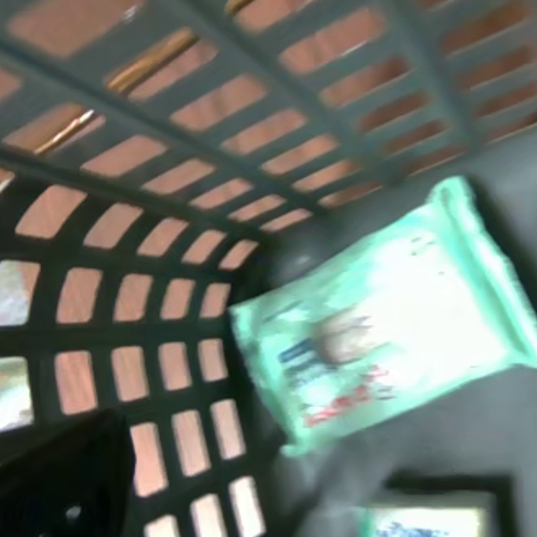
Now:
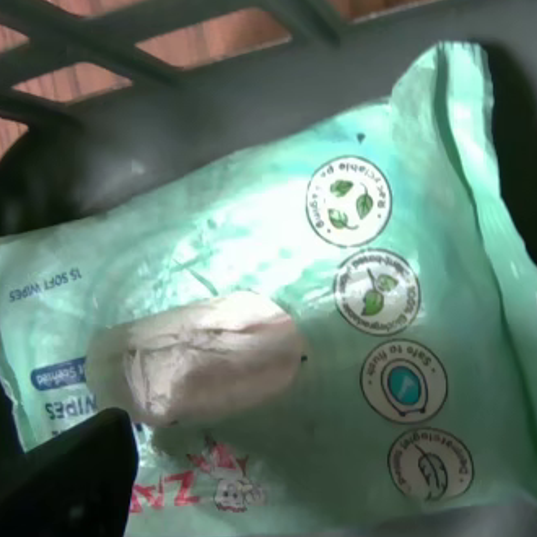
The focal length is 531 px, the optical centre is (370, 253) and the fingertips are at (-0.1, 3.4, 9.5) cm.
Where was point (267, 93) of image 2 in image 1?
[369, 211]
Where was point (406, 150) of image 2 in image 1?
[437, 221]
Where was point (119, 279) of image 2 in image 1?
[321, 299]
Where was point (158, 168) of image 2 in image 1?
[317, 255]
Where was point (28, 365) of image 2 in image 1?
[276, 352]
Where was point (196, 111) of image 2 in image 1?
[334, 226]
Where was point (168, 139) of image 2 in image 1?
[321, 241]
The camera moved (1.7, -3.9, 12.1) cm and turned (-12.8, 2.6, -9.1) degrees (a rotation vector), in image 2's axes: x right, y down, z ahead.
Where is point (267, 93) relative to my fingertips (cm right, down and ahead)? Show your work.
In image 1: (369, 211)
Lens distortion: small
Corrected for the turn = (369, 211) rotated by (12.8, -2.6, 9.1) degrees = (361, 86)
Shift in x = 361 - 267 = 94 px
Pixels from centre = 361 - 370 = -9 px
Depth = (focal length * move right - pixels from centre * move ahead) / shift = (531 * 1.7 - (-9) * 12.1) / 94 = (902.7 - (-108.9)) / 94 = 1011.6 / 94 = 10.8 cm
Right of the camera = (x - centre x) * depth / focal length = (267 - 370) * 10.8 / 531 = -2.1 cm
Down from the camera = (y - centre y) * depth / focal length = (93 - 253) * 10.8 / 531 = -3.3 cm
Offset = (right, down, depth) - fingertips = (-2.1, -3.3, 10.8) - (-0.1, 3.4, 9.5) = (-2.0, -6.7, 1.3) cm
Between the fingers? no
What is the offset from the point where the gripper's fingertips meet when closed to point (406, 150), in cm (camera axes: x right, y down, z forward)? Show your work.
In image 1: (437, 221)
Lens distortion: small
Corrected for the turn = (437, 221) rotated by (12.8, -2.6, 9.1) degrees = (429, 109)
Shift in y = 109 - 150 = -41 px
Pixels from centre = 109 - 253 = -144 px
Depth = (focal length * move down - pixels from centre * move ahead) / shift = (531 * (-3.9) - (-144) * 12.1) / (-41) = (-2070.9 - (-1742.4)) / (-41) = -328.5 / (-41) = 8.0 cm
Right of the camera = (x - centre x) * depth / focal length = (406 - 370) * 8.0 / 531 = 0.5 cm
Down from the camera = (y - centre y) * depth / focal length = (150 - 253) * 8.0 / 531 = -1.6 cm
Offset = (right, down, depth) - fingertips = (0.5, -1.6, 8.0) - (-0.1, 3.4, 9.5) = (0.6, -5.0, -1.5) cm
Between the fingers? no
